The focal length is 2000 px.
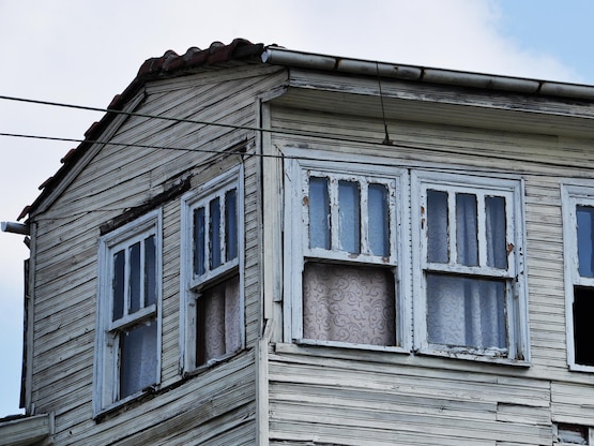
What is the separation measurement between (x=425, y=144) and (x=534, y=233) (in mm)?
1371

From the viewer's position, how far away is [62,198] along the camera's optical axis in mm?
22029

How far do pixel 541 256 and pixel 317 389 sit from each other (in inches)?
109

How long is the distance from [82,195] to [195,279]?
269 centimetres

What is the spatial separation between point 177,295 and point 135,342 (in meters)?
1.00

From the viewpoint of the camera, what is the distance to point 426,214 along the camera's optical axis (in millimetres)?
19135

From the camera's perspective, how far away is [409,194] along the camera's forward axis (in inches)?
752

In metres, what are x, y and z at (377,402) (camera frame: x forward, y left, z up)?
(18.25, -0.73, -1.64)

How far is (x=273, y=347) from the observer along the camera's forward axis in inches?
715

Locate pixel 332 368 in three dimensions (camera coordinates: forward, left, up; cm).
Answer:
(1825, -32, -133)

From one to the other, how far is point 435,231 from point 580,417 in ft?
7.36

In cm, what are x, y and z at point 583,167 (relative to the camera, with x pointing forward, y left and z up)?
(1977, -284, 55)

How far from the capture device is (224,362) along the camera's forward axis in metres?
18.7

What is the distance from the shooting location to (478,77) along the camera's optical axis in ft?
62.7

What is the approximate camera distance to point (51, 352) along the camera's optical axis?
2153 centimetres

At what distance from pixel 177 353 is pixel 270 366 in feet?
5.50

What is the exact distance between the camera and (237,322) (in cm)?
1896

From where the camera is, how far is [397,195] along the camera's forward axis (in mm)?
19073
